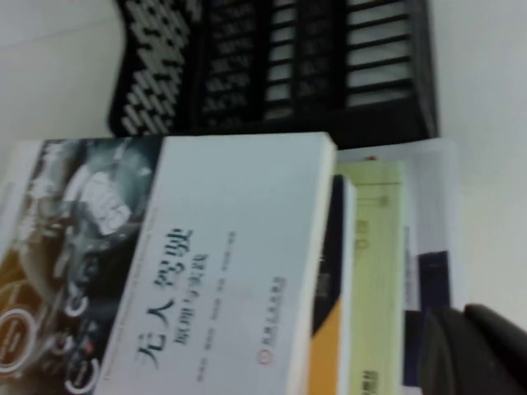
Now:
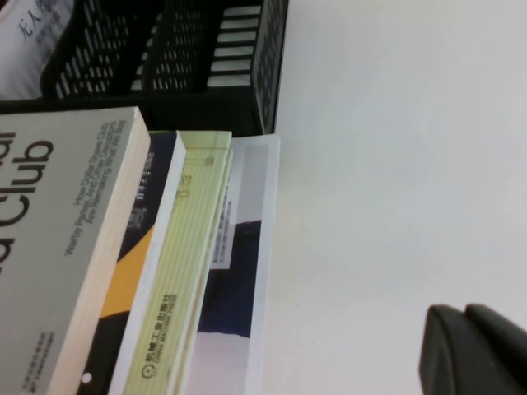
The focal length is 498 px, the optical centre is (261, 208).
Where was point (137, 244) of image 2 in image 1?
[327, 318]
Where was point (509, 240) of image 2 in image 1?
out of view
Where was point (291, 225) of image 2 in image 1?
[476, 233]
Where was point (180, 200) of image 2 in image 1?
[360, 252]
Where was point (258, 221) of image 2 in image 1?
[444, 252]
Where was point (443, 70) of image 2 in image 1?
out of view
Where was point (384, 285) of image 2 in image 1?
out of view
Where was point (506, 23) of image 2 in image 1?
out of view
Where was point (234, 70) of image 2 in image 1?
[378, 45]
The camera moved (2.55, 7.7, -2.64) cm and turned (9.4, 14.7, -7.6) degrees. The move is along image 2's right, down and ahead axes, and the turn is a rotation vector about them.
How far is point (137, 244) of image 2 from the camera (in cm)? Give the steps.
Match in image 1: (327, 318)
Lens distortion: small
Without the rotation = (327, 318) rotated by (-9.4, -14.7, 7.6) degrees = (177, 408)
Shift in y = 408 - 244 = 164 px
Pixels from centre = 408 - 208 = 200 px
Depth = (focal length · move down - pixels from centre · move ahead) / shift = (498 · 7.7 - 200 · (-2.64)) / 164 = (3834.6 - (-528)) / 164 = 4362.6 / 164 = 26.6 cm
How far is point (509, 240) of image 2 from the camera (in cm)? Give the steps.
Match in image 1: out of view, so can't triangulate
Estimated depth ≈ 36.4 cm
